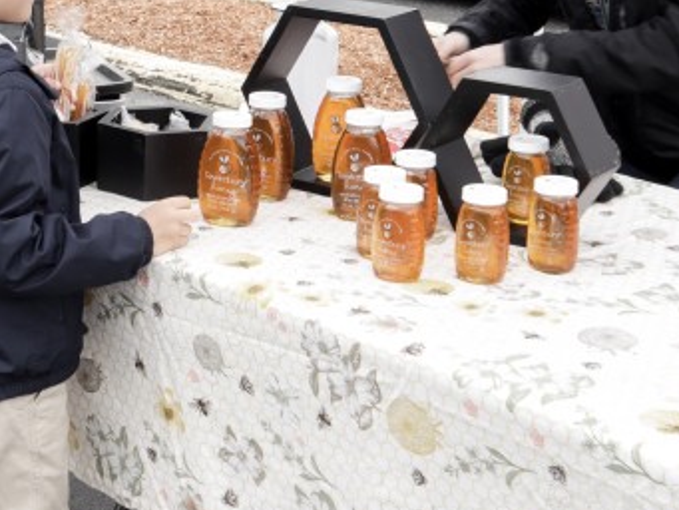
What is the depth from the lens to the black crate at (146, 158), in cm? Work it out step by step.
Opposite edges: (95, 140), (205, 140)
Actual size across the line of sight ~ 18.9 cm
Size in the image = 205 - 95 = 110 px
Focal length ~ 1380 px
Depth = focal length * actual size / size in the image = 1380 * 18.9 / 110 = 237.1 cm
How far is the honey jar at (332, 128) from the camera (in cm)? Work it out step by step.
Opposite edges: (353, 76), (317, 177)
Actual size across the line of sight ~ 18.9 cm
Size in the image = sqrt((353 - 317)**2 + (177 - 76)**2) = 107 px
Depth = focal length * actual size / size in the image = 1380 * 18.9 / 107 = 243.8 cm
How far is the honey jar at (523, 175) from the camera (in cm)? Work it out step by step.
Opposite edges: (533, 134), (514, 229)
Actual size across the line of sight ~ 15.3 cm
Size in the image = sqrt((533 - 514)**2 + (229 - 134)**2) = 97 px
Depth = focal length * actual size / size in the image = 1380 * 15.3 / 97 = 217.7 cm
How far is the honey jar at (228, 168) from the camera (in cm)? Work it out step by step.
Opposite edges: (228, 109), (228, 227)
Actual size across the line of sight ~ 19.0 cm
Size in the image = 227 - 109 = 118 px
Depth = focal length * actual size / size in the image = 1380 * 19.0 / 118 = 222.2 cm
